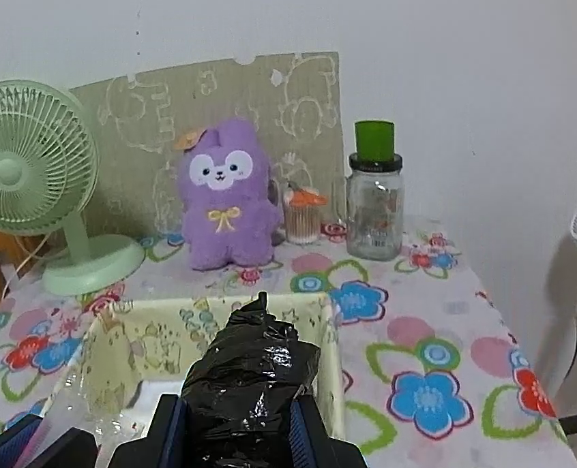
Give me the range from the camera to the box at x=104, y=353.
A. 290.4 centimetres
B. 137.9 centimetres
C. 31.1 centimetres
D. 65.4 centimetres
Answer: C
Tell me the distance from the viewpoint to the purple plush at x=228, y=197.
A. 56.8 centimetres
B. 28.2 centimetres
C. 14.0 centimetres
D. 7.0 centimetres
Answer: A
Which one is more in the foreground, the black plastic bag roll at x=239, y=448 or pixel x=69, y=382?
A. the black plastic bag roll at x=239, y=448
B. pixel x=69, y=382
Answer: A
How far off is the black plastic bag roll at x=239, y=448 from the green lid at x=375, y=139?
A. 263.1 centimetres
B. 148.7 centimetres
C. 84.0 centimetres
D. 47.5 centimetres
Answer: D
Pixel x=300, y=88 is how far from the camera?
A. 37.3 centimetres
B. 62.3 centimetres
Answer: B
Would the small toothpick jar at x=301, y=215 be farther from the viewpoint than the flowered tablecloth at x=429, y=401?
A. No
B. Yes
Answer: B
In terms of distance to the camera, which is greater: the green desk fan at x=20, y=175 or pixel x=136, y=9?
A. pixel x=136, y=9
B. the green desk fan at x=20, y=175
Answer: A
